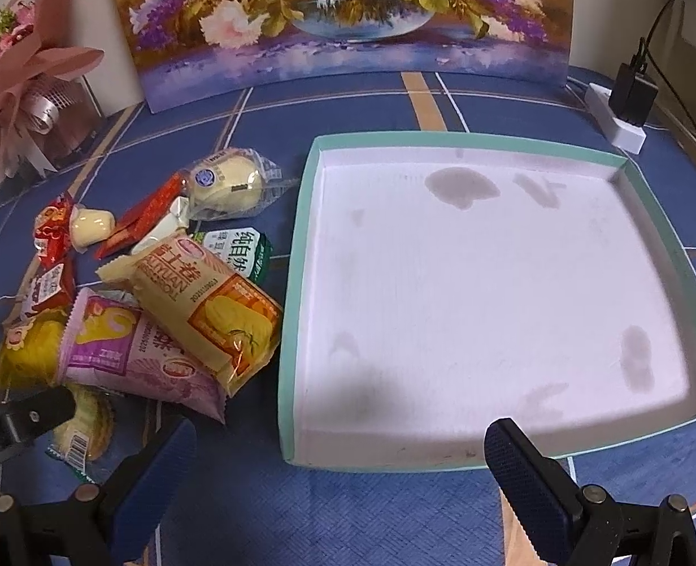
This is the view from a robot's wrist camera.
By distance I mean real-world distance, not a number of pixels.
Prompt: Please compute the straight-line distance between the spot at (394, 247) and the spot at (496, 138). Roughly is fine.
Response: 134 millimetres

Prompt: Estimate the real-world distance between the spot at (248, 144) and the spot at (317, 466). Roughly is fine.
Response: 297 millimetres

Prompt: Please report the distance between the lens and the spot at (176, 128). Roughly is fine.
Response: 369 millimetres

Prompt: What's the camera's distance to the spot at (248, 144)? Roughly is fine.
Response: 319 millimetres

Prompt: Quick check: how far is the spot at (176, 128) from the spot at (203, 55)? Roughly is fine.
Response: 110 millimetres

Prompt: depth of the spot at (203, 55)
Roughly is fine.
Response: 359 millimetres

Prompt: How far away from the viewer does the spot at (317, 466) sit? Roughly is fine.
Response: 142 millimetres

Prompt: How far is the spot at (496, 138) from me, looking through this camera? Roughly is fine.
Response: 250 millimetres

